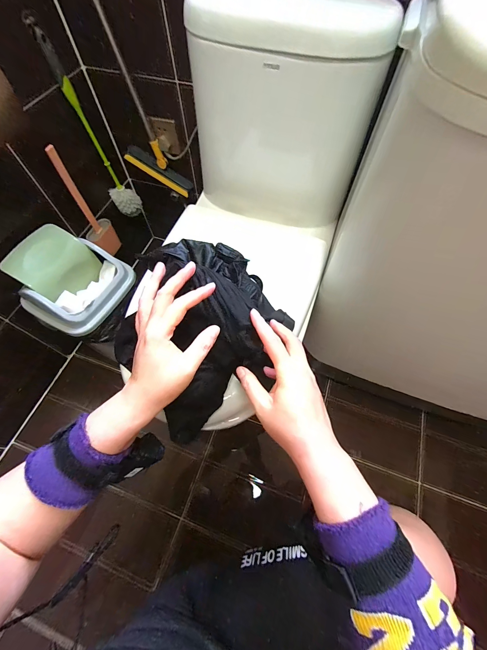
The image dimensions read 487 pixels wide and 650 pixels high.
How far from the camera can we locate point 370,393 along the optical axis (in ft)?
3.17

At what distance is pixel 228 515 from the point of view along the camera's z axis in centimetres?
98.7

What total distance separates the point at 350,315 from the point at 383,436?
0.42 metres

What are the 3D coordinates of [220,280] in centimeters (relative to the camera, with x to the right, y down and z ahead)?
(-2.9, -5.6, 34.0)

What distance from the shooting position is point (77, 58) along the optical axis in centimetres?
63.5

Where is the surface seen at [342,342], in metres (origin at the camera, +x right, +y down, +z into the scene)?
(0.371, 0.066, 1.008)

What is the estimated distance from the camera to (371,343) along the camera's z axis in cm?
95.8

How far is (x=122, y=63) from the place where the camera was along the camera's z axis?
601mm

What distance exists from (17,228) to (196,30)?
0.55m

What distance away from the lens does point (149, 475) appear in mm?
688

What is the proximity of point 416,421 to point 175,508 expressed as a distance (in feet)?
2.52

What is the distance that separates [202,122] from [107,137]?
38.3cm

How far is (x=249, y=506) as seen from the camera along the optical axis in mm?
1011

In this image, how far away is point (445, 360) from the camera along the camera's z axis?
0.85m

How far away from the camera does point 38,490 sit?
26.4 cm

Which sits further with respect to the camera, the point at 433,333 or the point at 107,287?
the point at 433,333

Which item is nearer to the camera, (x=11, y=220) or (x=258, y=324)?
(x=258, y=324)

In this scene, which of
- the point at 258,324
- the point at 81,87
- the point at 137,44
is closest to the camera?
the point at 258,324

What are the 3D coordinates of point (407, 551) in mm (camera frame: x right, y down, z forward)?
(134, 184, 220)

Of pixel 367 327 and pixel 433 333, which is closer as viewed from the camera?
pixel 433 333

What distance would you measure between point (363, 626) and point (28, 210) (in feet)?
2.92

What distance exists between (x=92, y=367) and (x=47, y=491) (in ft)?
2.83

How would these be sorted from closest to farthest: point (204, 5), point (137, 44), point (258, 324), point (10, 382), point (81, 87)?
point (258, 324), point (204, 5), point (137, 44), point (81, 87), point (10, 382)
